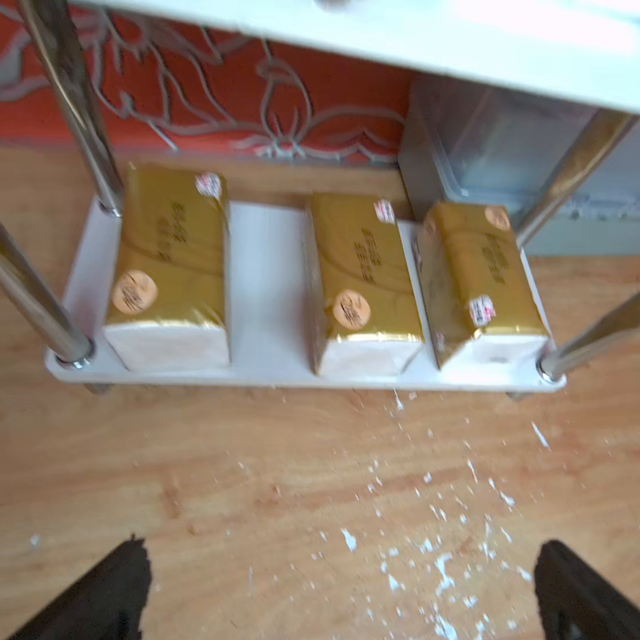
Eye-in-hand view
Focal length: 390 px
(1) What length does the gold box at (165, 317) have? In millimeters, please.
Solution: 163 millimeters
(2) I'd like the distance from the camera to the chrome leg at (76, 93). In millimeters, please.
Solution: 300 millimeters
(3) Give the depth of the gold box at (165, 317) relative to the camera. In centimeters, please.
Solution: 27.8 centimeters
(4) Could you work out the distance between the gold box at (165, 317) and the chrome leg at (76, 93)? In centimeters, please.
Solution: 18.2 centimeters
